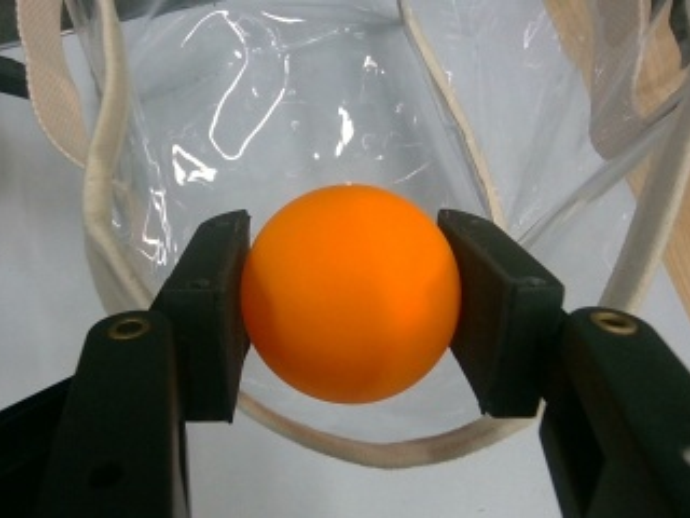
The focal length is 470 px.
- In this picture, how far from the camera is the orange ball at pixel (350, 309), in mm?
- Roughly 84 millimeters.
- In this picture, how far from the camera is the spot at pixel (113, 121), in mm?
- Roughly 108 millimeters.
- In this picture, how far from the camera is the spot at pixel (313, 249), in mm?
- Roughly 88 millimeters.
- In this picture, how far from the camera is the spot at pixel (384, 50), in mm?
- Roughly 358 millimeters.
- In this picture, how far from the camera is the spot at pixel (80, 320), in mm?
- Roughly 299 millimeters.
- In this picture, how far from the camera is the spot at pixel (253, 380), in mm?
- Roughly 297 millimeters.
